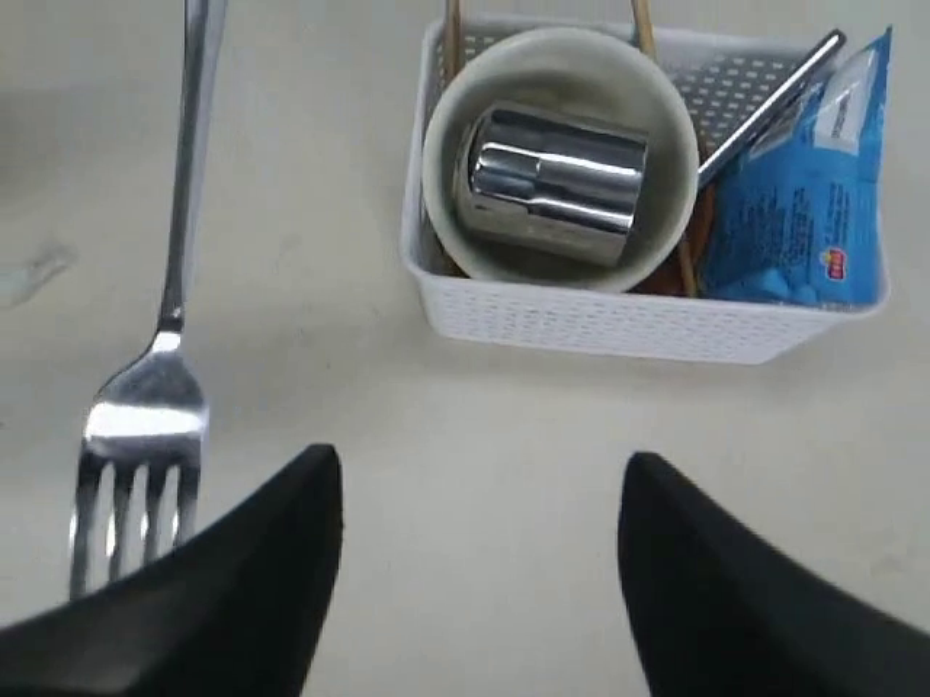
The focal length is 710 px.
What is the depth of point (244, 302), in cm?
40.4
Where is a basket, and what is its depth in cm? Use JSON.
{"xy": [724, 73], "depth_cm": 37.2}
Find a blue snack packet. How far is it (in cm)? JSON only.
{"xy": [795, 225], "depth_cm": 30.8}
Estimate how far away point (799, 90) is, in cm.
34.3
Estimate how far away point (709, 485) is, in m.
0.369
